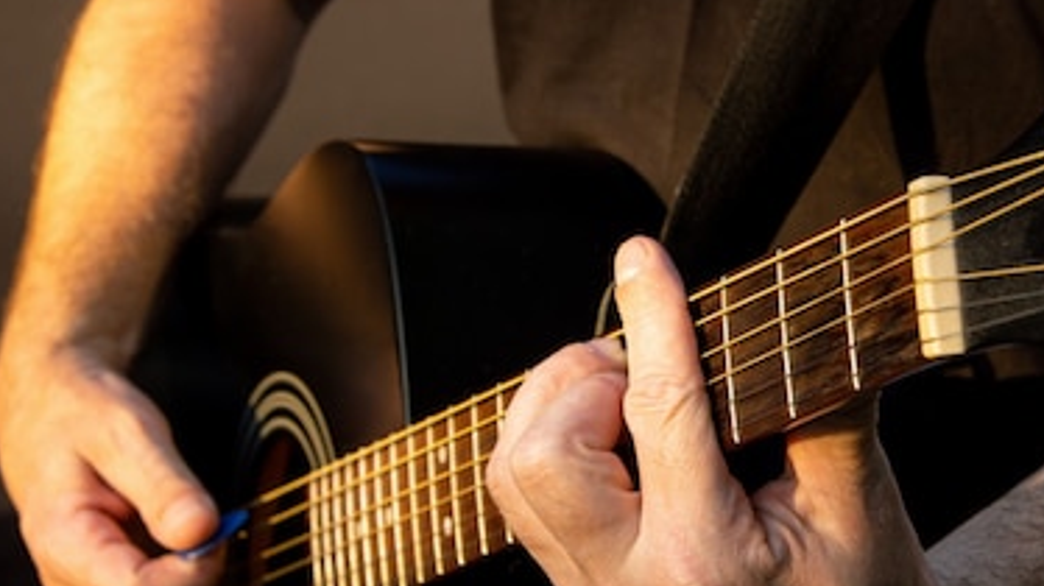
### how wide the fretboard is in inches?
2.3 in.

